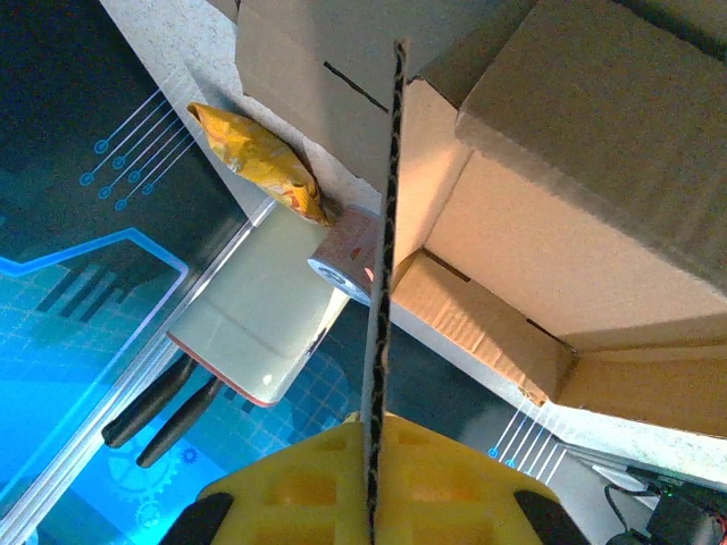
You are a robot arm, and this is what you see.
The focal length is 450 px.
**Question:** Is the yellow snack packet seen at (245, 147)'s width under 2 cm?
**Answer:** Nope

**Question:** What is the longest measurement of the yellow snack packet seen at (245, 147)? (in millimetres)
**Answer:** 131 mm

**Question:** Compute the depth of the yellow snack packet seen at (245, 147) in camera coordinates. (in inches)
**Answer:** 15 in

